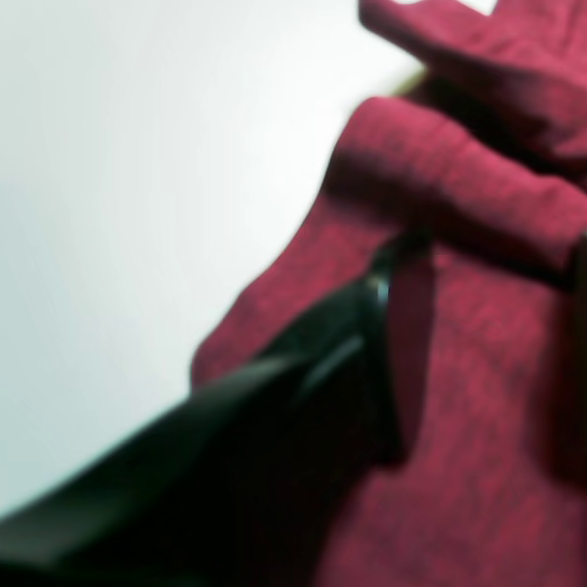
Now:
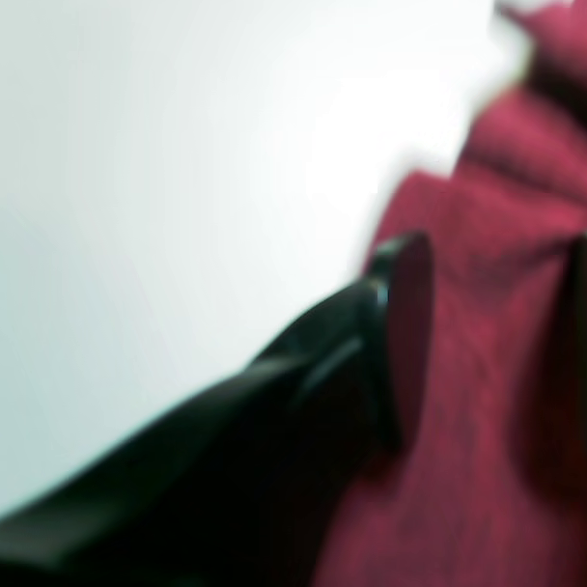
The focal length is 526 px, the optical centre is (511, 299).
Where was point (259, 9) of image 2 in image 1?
out of view
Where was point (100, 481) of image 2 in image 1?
on the gripper
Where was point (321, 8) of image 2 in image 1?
out of view
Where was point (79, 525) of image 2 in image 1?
on the gripper
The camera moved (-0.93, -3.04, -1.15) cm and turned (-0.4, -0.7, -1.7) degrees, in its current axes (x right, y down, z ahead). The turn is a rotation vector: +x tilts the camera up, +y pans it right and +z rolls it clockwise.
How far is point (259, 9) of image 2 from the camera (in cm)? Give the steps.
Match in image 1: out of view, so can't triangulate
Depth by eye ≈ 16.2 cm
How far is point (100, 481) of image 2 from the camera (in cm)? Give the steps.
Match in image 1: it moves with the camera, so can't triangulate
Depth by eye ≈ 5.2 cm
